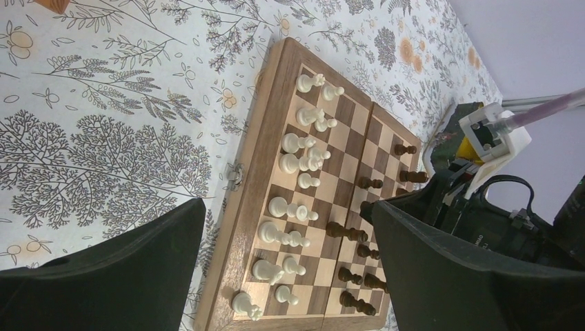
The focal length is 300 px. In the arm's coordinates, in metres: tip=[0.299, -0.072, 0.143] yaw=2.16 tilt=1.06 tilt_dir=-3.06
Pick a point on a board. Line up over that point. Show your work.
Board: pixel (319, 314)
Going straight down, the gripper lands at: (186, 189)
Error right in the picture: about 0.142 m
Error up in the picture: about -0.144 m
Picture right, in the arm's axes = (cos(yaw), sin(yaw)) = (cos(2.16), sin(2.16)) = (-0.556, 0.831)
Picture up, in the arm's axes = (-sin(yaw), cos(yaw)) = (-0.831, -0.556)
Move = error right * picture right + error up * picture up = 0.142 * (-0.556, 0.831) + (-0.144) * (-0.831, -0.556) = (0.041, 0.198) m
New position = tip + move = (0.299, -0.072) + (0.041, 0.198) = (0.340, 0.126) m
Distance to move = sqrt(0.041^2 + 0.198^2) = 0.202 m
Already lined up (within 0.02 m)? 0.202 >= 0.02, so no
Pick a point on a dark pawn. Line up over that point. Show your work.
Dark pawn: pixel (346, 276)
Going straight down, the gripper lands at: (186, 189)
Error right in the picture: about 0.179 m
Error up in the picture: about -0.109 m
Picture right, in the arm's axes = (cos(yaw), sin(yaw)) = (cos(2.16), sin(2.16)) = (-0.556, 0.831)
Picture up, in the arm's axes = (-sin(yaw), cos(yaw)) = (-0.831, -0.556)
Move = error right * picture right + error up * picture up = 0.179 * (-0.556, 0.831) + (-0.109) * (-0.831, -0.556) = (-0.009, 0.209) m
New position = tip + move = (0.299, -0.072) + (-0.009, 0.209) = (0.290, 0.137) m
Distance to move = sqrt((-0.009)^2 + 0.209^2) = 0.209 m
Already lined up (within 0.02 m)? 0.209 >= 0.02, so no
